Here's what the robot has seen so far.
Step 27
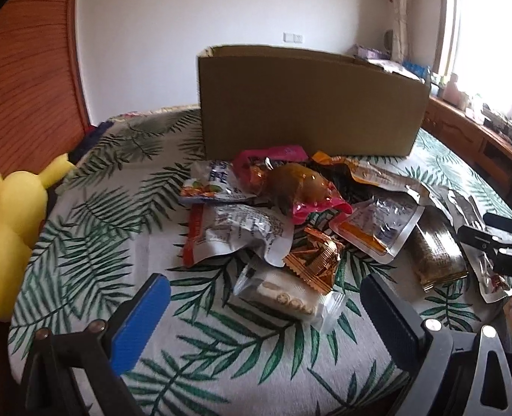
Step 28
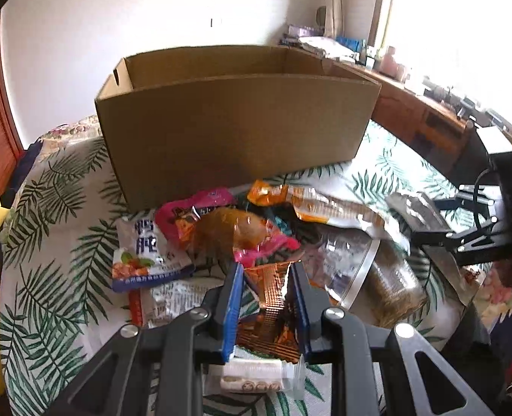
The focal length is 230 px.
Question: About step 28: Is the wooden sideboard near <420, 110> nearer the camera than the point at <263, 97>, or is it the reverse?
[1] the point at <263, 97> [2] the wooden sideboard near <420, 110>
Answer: 1

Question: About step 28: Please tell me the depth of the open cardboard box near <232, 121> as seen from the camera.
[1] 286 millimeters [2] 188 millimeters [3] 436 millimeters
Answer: 2

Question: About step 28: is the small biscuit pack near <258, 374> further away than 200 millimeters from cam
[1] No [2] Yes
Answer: 1

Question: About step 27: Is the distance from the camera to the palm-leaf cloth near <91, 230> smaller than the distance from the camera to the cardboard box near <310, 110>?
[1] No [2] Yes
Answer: 2

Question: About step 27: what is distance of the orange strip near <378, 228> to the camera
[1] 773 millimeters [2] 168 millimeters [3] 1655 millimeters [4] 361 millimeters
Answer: 2

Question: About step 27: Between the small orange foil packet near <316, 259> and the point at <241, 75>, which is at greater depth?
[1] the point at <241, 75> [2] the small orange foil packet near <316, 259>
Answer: 1

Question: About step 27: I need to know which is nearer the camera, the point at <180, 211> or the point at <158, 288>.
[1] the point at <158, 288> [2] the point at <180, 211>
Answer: 1

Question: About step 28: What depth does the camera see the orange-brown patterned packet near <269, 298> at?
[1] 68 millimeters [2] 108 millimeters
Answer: 2

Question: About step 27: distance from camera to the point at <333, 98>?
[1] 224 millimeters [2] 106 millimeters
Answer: 1

